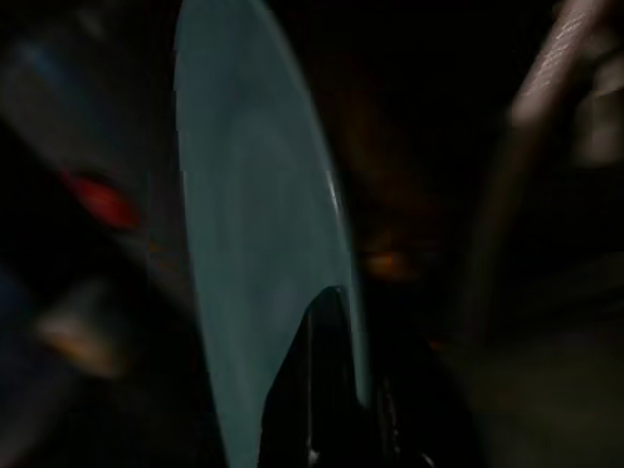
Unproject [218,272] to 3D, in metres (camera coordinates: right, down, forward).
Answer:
(-0.039, 0.016, 0.213)

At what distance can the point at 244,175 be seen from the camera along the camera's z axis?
0.174 m

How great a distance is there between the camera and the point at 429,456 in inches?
2.63

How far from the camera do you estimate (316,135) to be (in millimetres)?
101

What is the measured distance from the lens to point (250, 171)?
16.9cm

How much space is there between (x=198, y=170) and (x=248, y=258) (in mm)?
48

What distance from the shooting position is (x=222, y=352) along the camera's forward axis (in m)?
0.215

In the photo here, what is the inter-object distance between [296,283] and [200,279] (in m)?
0.094

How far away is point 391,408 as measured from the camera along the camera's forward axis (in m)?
0.072

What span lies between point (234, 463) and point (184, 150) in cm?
13.3

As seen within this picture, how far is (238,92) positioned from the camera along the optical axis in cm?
15.9

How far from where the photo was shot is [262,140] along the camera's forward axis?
6.09 inches

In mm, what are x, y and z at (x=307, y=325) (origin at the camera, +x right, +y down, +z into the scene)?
(-1, 15, 86)

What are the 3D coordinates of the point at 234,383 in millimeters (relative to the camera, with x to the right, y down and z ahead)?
(-31, 60, 207)

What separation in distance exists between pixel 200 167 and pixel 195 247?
40 millimetres

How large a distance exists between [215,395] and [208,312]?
37mm

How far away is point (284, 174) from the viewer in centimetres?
14.6
